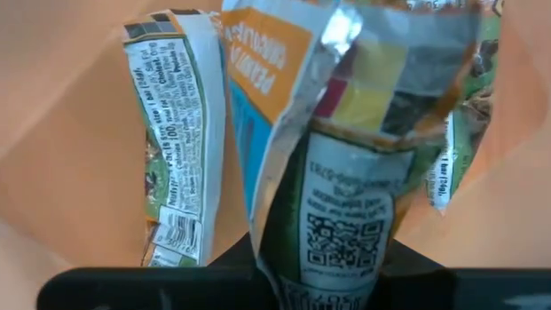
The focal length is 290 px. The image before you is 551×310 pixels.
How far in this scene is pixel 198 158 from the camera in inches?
4.32

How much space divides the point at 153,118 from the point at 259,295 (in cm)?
8.5

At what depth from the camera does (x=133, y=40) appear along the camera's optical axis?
0.095 metres

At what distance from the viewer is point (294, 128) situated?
0.167 ft

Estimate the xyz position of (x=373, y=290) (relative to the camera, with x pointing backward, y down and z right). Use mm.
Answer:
(-57, 27, 19)

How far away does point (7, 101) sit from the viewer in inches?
4.63

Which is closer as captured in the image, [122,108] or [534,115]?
[122,108]

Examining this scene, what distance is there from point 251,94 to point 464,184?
0.483ft

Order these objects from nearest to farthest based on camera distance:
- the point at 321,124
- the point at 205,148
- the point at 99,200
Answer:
the point at 321,124, the point at 205,148, the point at 99,200

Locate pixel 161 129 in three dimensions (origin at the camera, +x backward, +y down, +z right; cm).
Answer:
(-10.5, -0.9, -4.2)

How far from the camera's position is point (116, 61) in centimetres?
11.8

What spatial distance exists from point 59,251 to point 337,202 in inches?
5.90

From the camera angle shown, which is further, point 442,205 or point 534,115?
point 534,115

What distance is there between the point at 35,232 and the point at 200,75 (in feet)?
0.370

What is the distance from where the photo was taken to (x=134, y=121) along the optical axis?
12.5 cm

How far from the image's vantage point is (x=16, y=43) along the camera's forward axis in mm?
112

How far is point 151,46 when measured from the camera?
95 mm

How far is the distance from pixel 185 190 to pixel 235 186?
0.094ft

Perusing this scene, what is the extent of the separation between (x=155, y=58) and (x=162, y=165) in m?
0.040

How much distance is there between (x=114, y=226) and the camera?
0.137 m

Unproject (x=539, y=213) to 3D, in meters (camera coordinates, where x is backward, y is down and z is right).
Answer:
(-0.130, 0.027, 0.122)

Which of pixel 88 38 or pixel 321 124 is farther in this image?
pixel 88 38

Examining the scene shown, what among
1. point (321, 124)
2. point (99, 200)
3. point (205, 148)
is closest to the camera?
point (321, 124)
